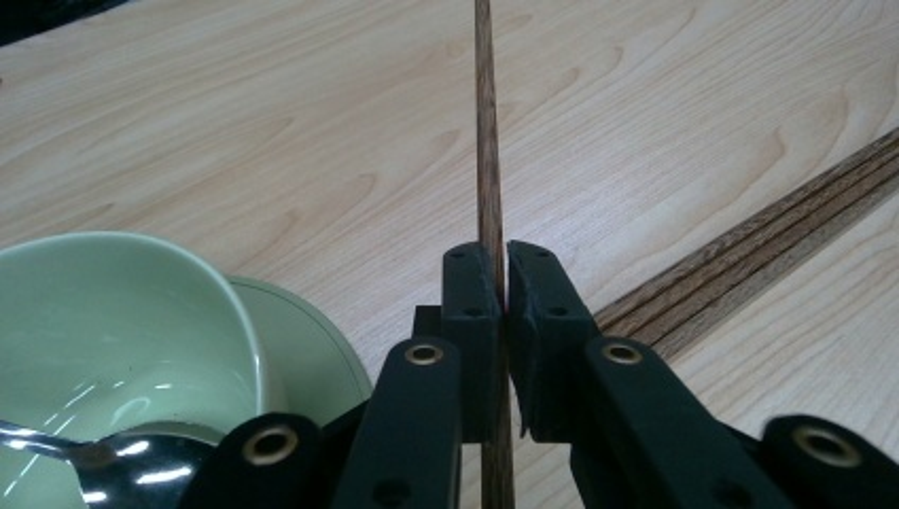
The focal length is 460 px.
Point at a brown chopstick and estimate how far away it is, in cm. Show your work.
Position in the image: (685, 302)
Opposite edges: (744, 221), (780, 278)
Apparent size = √((780 − 744)² + (278 − 221)²) = 67 px
Physical size ≈ 2.8 cm
Distance = focal length × physical size ÷ apparent size = 460 × 2.8 ÷ 67 = 19.2 cm
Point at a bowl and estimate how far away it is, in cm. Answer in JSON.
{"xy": [132, 350], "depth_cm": 15.7}
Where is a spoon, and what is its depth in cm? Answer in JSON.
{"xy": [136, 467], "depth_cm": 13.2}
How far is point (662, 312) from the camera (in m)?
0.18
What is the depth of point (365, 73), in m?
0.27
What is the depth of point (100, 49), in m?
0.29
